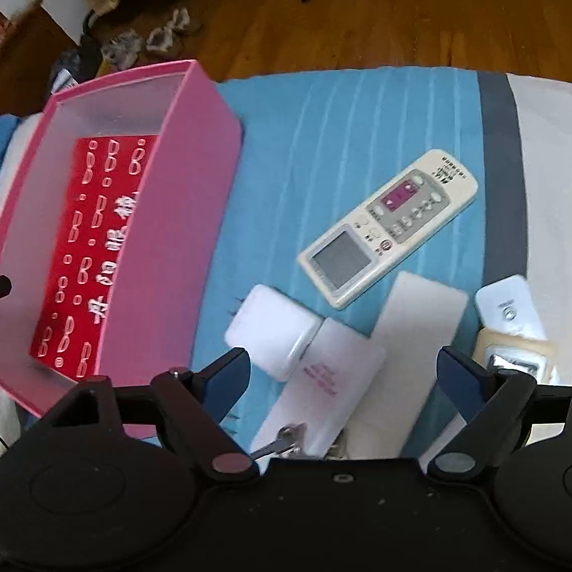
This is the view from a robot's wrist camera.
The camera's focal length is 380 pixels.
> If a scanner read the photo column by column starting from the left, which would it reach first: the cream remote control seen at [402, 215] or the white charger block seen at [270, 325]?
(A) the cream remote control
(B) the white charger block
B
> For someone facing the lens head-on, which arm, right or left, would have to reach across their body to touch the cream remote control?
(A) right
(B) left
A
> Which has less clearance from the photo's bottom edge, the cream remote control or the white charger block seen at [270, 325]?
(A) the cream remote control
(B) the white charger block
B
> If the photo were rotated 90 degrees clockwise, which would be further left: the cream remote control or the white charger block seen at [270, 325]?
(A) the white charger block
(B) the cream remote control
A
